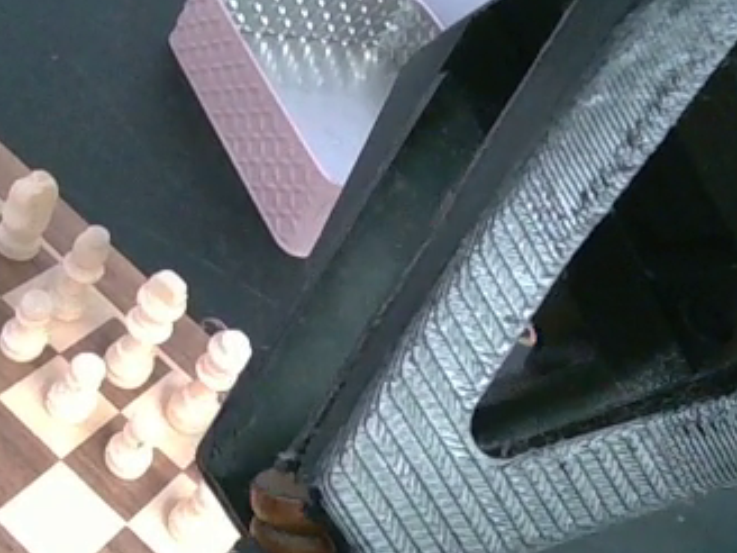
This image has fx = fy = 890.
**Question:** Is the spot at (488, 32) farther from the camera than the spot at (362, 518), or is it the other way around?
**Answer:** The spot at (488, 32)

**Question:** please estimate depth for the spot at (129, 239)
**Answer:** Approximately 15.5 inches

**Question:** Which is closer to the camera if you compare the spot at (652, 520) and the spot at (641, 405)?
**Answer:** The spot at (641, 405)

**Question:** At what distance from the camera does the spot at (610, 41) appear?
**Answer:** Approximately 3.3 inches

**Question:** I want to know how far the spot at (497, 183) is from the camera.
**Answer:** Approximately 3.2 inches

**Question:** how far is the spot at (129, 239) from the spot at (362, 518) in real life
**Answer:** Approximately 13.3 inches

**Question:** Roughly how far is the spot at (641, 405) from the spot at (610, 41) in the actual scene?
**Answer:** Approximately 1.4 inches

